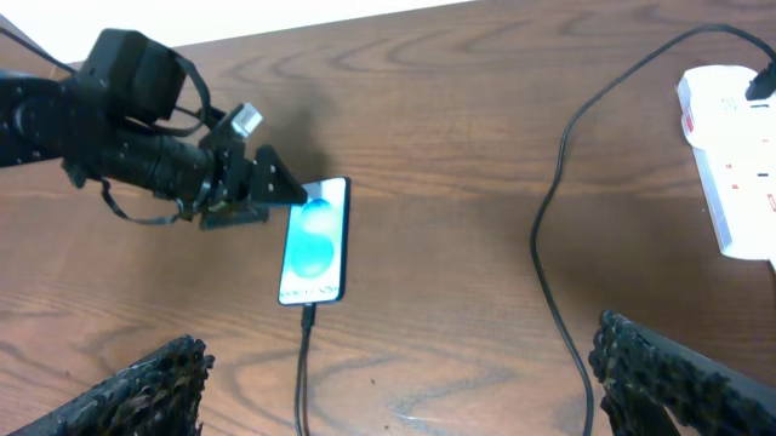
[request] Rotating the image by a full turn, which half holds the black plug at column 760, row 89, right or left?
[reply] right
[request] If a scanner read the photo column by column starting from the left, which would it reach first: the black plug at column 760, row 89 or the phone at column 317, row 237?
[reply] the phone
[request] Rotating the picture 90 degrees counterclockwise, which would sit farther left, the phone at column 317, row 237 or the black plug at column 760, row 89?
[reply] the black plug
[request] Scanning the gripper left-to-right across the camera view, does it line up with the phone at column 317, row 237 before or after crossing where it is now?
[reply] before
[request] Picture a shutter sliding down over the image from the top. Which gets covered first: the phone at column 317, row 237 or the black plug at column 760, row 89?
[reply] the black plug
